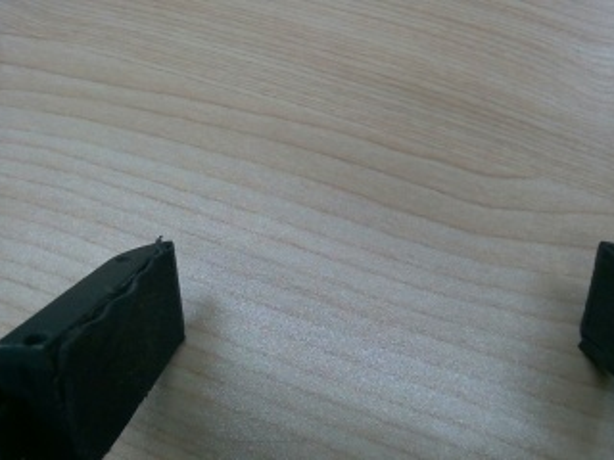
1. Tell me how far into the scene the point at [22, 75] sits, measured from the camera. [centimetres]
About 14.2 cm.
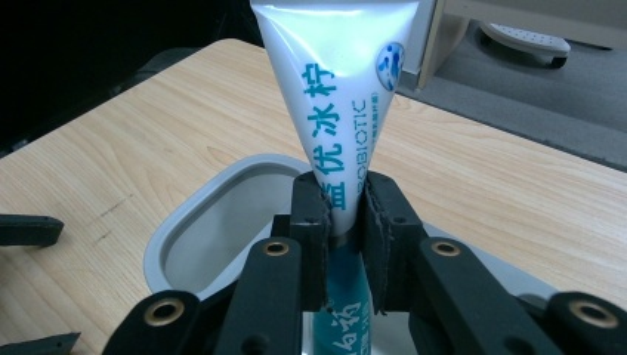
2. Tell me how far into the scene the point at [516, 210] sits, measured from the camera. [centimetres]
About 25.7 cm.
